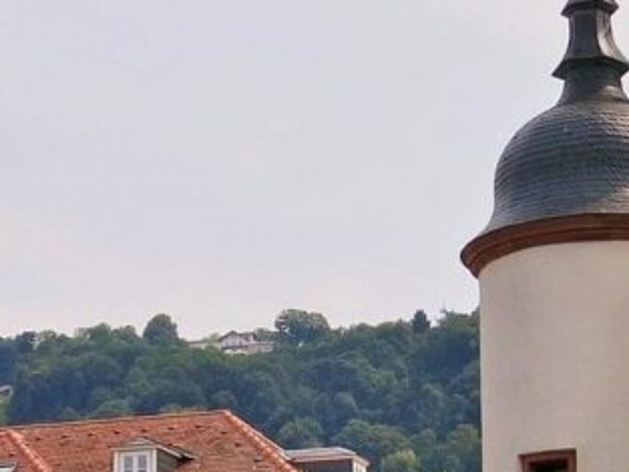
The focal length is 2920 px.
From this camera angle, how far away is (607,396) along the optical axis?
60.9m

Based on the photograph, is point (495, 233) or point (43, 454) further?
point (43, 454)

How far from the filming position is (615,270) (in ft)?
201

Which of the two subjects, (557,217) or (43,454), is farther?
(43,454)

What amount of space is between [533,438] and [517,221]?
182 inches

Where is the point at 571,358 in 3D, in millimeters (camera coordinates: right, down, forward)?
(5385, 2566, 61236)

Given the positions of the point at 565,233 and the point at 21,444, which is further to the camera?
the point at 21,444

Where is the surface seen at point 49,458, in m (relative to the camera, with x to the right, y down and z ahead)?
(-7.22, 6.08, 79.49)

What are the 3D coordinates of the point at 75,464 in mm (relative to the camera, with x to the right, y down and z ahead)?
(-6462, 6191, 78877)

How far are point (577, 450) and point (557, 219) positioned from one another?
192 inches

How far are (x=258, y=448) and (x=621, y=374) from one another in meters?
18.3

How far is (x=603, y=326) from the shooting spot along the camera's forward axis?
2410 inches

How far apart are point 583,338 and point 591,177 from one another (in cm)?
343

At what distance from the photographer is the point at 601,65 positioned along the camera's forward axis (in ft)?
209

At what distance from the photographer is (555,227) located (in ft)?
202

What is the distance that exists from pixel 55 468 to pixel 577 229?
72.9 feet

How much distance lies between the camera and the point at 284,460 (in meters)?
76.7

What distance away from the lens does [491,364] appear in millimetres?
62685

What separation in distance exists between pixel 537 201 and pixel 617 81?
362 centimetres

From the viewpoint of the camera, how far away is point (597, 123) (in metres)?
62.1

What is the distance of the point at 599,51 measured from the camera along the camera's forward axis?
63731 mm
